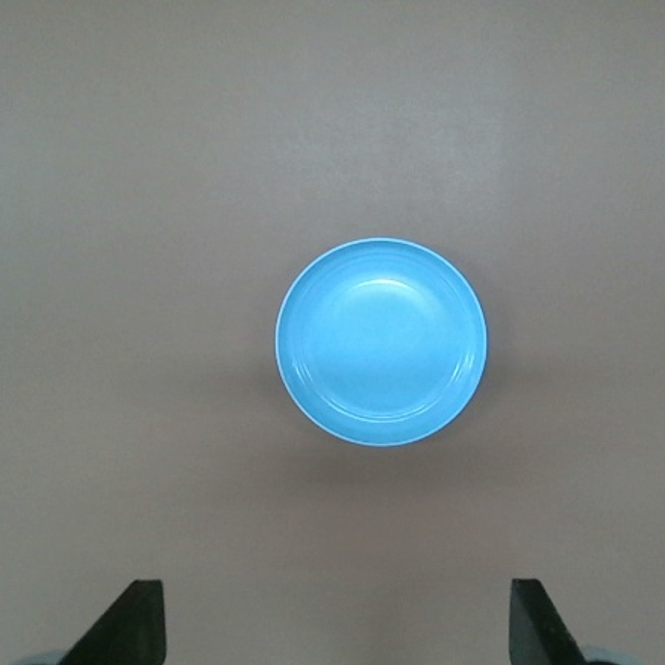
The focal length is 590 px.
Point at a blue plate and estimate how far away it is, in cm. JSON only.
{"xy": [379, 321], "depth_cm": 56.4}
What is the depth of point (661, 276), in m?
0.553
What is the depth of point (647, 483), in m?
0.595
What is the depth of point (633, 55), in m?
0.515
